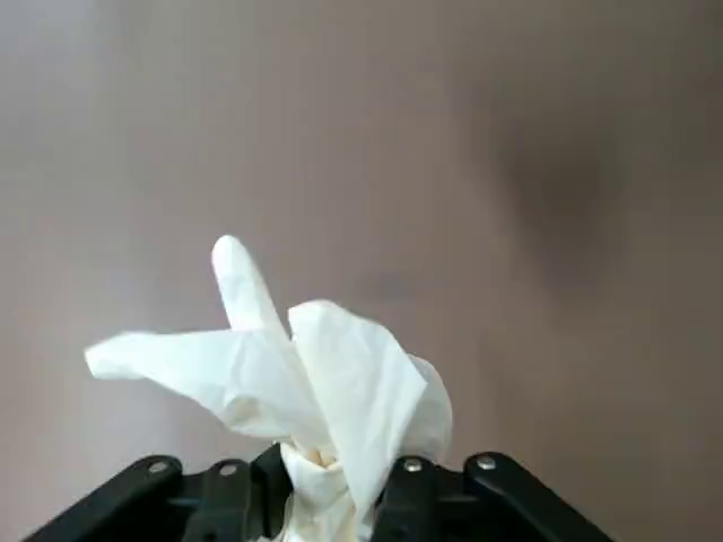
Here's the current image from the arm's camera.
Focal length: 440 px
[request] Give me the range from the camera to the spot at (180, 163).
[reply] 30.0 centimetres
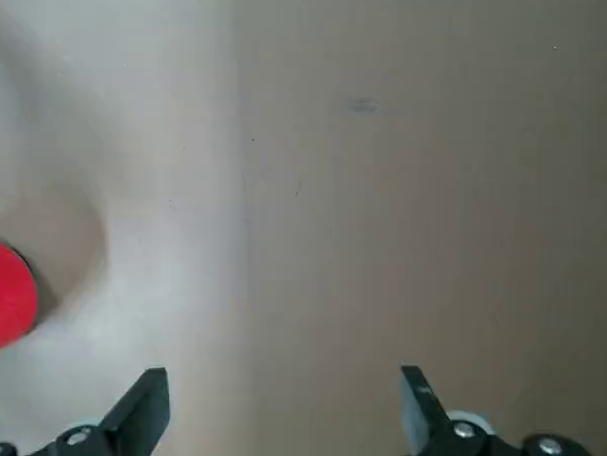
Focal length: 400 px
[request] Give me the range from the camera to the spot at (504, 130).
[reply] 55.5 centimetres
